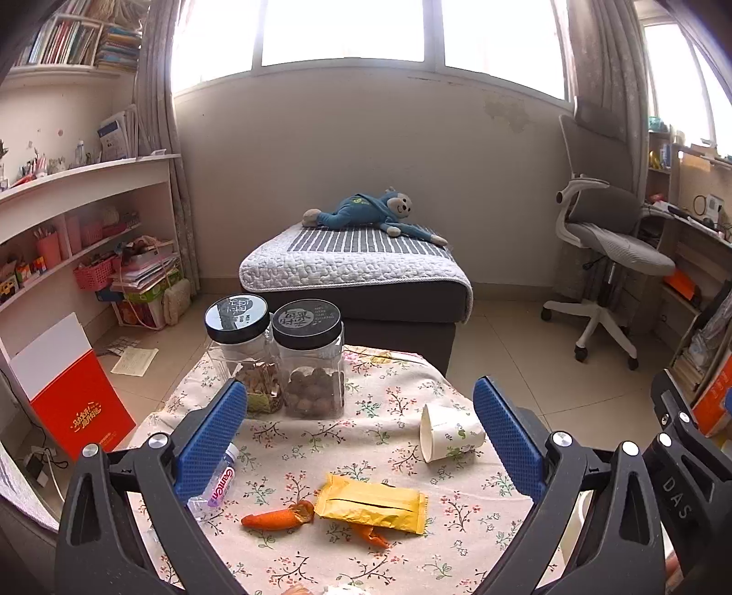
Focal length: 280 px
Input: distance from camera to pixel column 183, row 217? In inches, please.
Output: About 44 in
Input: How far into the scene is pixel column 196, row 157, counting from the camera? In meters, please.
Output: About 1.04 m
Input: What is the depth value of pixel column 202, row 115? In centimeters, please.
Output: About 94 cm
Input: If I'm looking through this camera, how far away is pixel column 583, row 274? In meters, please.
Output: About 1.12 m
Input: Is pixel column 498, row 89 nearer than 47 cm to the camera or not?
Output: No
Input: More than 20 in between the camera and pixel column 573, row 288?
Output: Yes
